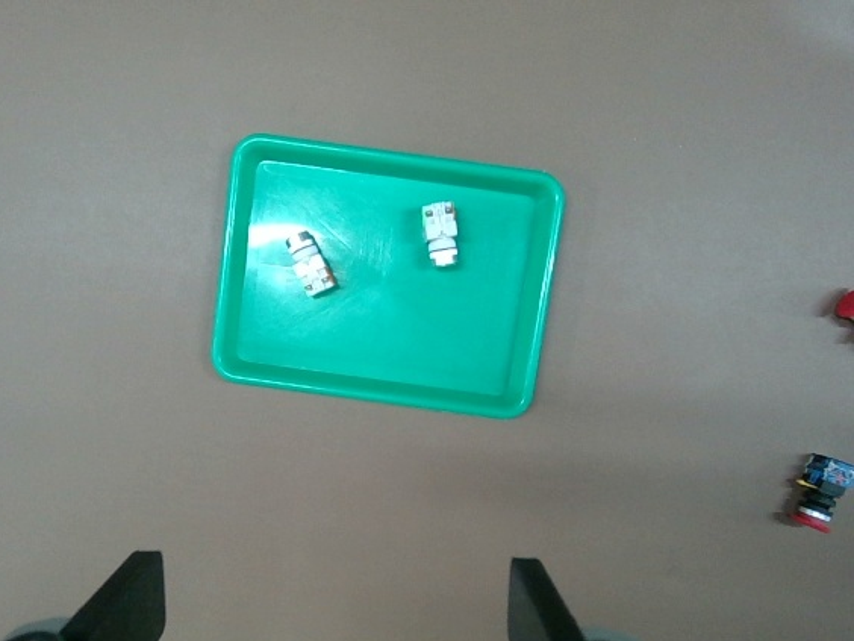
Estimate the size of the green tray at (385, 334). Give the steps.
True size ≈ 33.6 cm
Edges: (222, 255), (548, 298)
Apparent size = √((548 - 222)² + (298 - 255)²) = 329 px
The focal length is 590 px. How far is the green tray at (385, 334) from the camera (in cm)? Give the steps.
Distance = focal length · true size / apparent size = 590 · 33.6 / 329 = 60.3 cm
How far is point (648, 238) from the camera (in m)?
0.615
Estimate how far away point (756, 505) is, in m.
0.651
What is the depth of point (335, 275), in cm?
62.2
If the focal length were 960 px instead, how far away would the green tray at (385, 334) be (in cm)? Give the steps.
Distance = focal length · true size / apparent size = 960 · 33.6 / 329 = 98.0 cm
